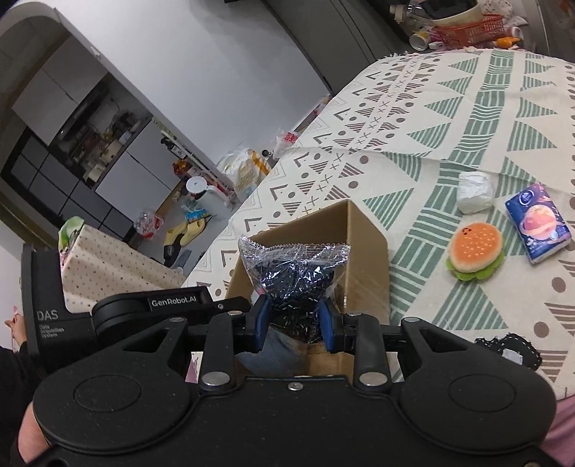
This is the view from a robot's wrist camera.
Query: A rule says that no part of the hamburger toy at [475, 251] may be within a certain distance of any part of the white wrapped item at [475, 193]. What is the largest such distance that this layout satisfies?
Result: 3.3 cm.
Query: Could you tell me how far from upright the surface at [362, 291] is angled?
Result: 6°.
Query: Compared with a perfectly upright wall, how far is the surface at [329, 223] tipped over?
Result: 10°.
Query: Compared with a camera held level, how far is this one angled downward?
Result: 36°.
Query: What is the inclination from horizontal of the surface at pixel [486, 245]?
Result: 5°.
